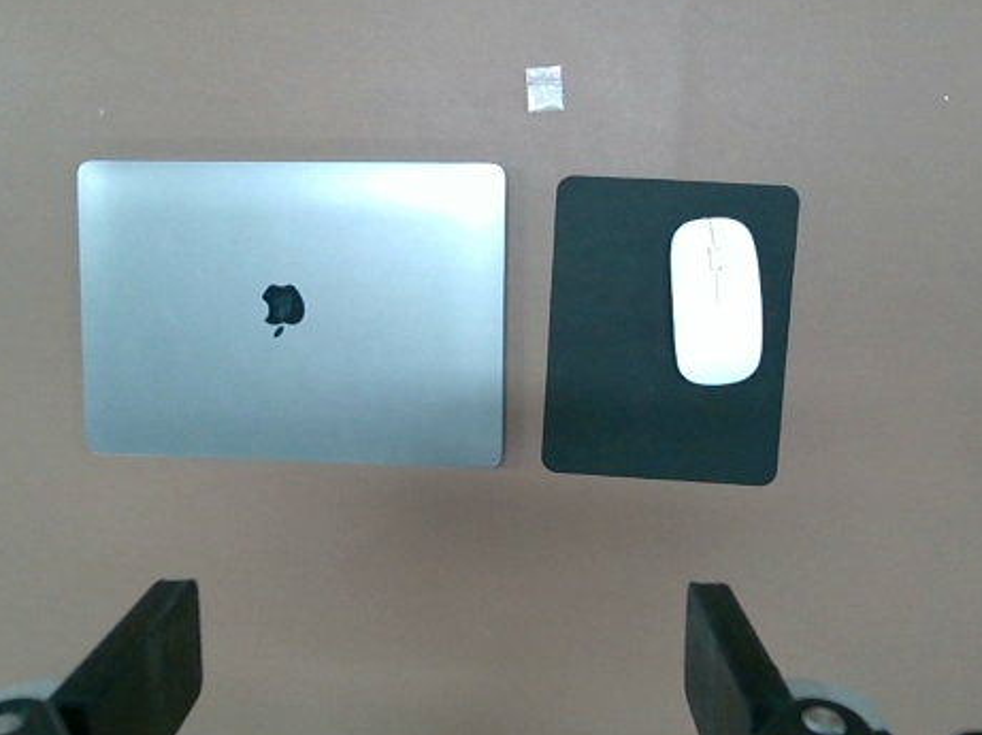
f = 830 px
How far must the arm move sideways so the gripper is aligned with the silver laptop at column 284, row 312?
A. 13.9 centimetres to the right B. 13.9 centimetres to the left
B

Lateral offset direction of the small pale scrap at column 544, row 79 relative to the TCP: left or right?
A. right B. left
A

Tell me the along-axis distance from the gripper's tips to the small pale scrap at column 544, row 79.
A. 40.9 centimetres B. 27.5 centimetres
A

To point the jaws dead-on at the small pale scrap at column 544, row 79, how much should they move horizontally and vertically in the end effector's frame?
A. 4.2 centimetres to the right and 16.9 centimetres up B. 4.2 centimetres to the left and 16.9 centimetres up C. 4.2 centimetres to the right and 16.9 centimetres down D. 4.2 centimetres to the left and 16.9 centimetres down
A

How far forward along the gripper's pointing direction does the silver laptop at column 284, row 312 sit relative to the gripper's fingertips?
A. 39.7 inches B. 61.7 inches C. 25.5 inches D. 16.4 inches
D

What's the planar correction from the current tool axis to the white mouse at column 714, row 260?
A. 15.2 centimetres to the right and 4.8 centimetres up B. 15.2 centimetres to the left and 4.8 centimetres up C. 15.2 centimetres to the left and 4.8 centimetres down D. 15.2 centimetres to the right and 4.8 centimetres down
A

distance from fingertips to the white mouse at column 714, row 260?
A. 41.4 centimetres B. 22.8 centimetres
A

